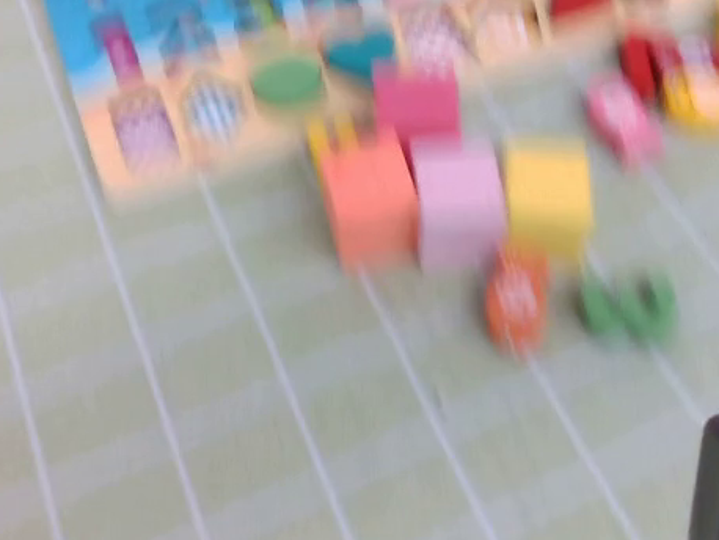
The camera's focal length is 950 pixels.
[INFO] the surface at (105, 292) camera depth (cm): 41.5
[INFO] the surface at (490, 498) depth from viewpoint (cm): 36.0
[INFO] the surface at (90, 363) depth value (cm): 39.7
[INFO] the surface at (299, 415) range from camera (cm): 38.1
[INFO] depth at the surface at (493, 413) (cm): 37.9
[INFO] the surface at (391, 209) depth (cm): 40.3
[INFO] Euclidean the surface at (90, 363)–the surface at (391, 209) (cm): 13.8
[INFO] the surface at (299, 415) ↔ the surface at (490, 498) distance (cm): 8.1
